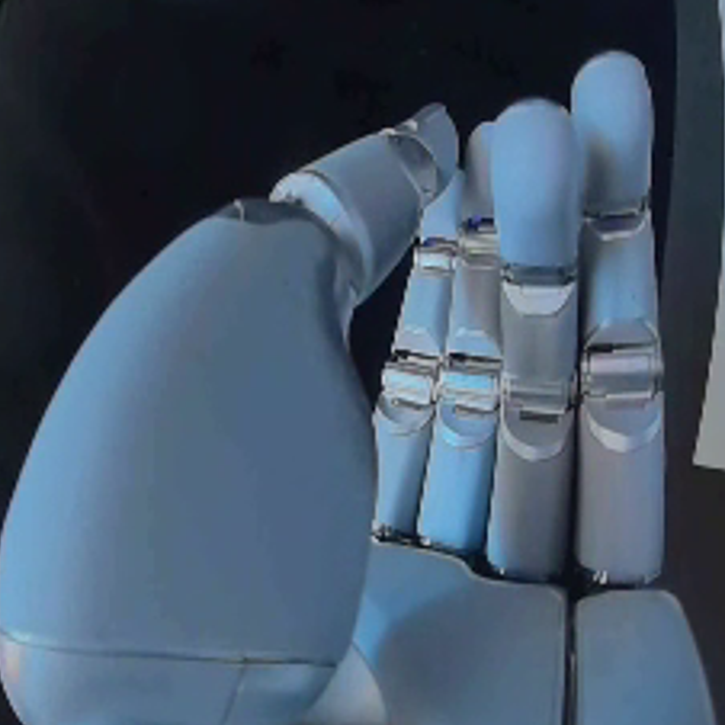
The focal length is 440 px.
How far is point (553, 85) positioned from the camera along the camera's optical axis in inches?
21.34

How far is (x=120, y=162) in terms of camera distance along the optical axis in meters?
0.71

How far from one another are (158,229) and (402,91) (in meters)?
0.45

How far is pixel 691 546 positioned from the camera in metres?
0.21

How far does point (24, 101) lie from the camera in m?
0.80

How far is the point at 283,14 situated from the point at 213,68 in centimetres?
15.2

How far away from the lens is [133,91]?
712mm

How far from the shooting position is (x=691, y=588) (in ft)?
0.66

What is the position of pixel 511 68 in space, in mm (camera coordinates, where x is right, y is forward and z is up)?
(227, 556, 340)

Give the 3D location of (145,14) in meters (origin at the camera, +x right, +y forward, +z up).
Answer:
(-0.463, 0.721, 0.585)

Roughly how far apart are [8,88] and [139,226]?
69.3 centimetres

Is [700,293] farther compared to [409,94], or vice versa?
[409,94]

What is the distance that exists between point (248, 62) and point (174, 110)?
15.9 cm

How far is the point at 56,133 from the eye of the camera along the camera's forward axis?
2.489 feet

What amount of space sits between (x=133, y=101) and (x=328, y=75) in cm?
41.6

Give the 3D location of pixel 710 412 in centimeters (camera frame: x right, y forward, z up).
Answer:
(20.7, 21.2, -3.1)

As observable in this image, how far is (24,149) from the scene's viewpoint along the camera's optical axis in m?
0.78

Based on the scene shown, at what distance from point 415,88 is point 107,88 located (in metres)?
0.65

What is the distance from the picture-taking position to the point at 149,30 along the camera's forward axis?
0.71 meters
